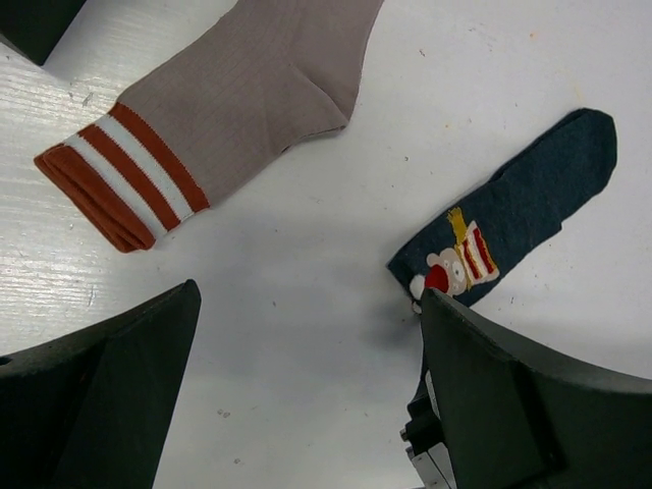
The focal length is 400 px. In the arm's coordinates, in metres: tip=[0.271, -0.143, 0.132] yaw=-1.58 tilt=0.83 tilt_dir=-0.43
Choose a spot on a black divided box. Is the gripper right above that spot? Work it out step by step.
Black divided box: at (33, 24)
Where the gripper would land: (240, 249)
Gap right in the picture ≈ -0.098 m
Gap up in the picture ≈ 0.110 m
Picture right, in the arm's axes = (cos(yaw), sin(yaw)) = (cos(-1.58), sin(-1.58)) = (-0.009, -1.000)
Picture up, in the arm's axes = (-sin(yaw), cos(yaw)) = (1.000, -0.009)
Move = gap right * picture right + gap up * picture up = -0.098 * (-0.009, -1.000) + 0.110 * (1.000, -0.009) = (0.111, 0.097) m
New position = tip + move = (0.271, -0.143) + (0.111, 0.097) = (0.382, -0.046) m
Distance to move = sqrt(0.111^2 + 0.097^2) = 0.147 m
Lined up (within 0.02 m)? 0.147 >= 0.02, so no
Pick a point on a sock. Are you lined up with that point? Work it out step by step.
Sock: at (268, 80)
Where the gripper would land: (240, 249)
Gap right in the picture ≈ 0.015 m
Gap up in the picture ≈ 0.103 m
Picture right, in the arm's axes = (cos(yaw), sin(yaw)) = (cos(-1.58), sin(-1.58)) = (-0.009, -1.000)
Picture up, in the arm's axes = (-sin(yaw), cos(yaw)) = (1.000, -0.009)
Move = gap right * picture right + gap up * picture up = 0.015 * (-0.009, -1.000) + 0.103 * (1.000, -0.009) = (0.103, -0.016) m
New position = tip + move = (0.271, -0.143) + (0.103, -0.016) = (0.374, -0.159) m
Distance to move = sqrt(0.103^2 + (-0.016)^2) = 0.104 m
Lined up (within 0.02 m)? 0.104 >= 0.02, so no
